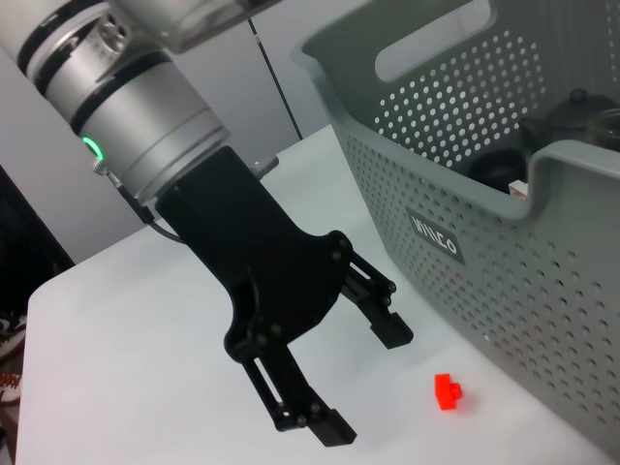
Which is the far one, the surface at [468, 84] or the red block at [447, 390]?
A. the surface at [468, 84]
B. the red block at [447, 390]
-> A
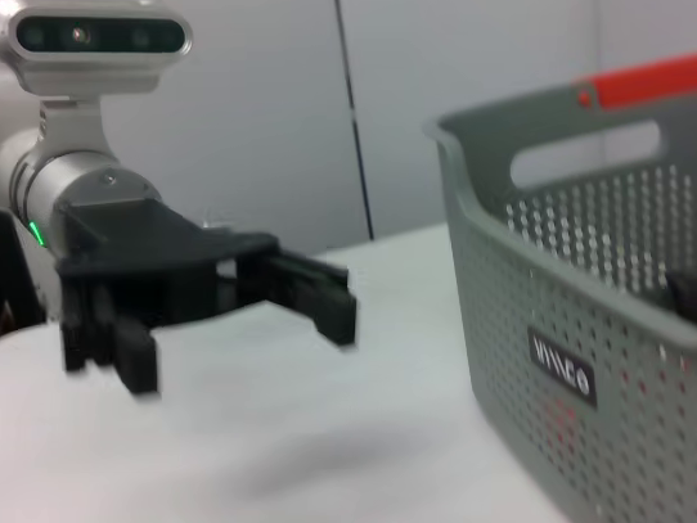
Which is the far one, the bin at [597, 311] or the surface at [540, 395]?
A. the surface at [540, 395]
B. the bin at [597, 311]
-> A
